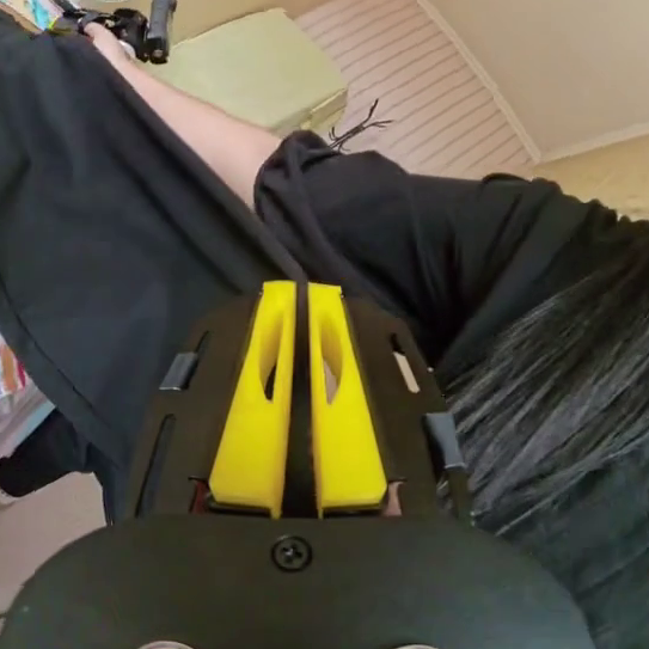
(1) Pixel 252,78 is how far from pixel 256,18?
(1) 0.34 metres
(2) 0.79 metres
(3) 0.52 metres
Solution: 3
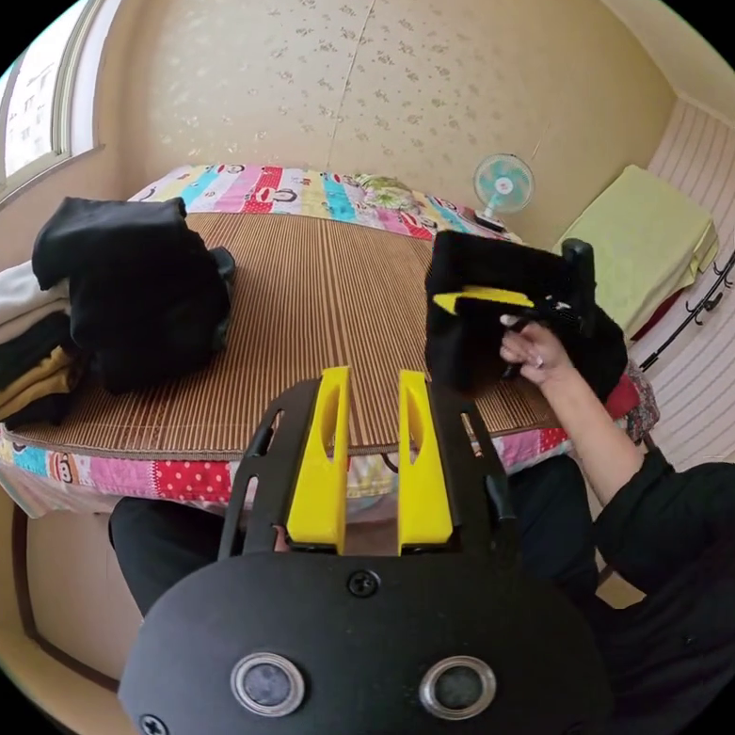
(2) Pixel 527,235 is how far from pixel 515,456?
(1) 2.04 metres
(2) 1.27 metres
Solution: 1
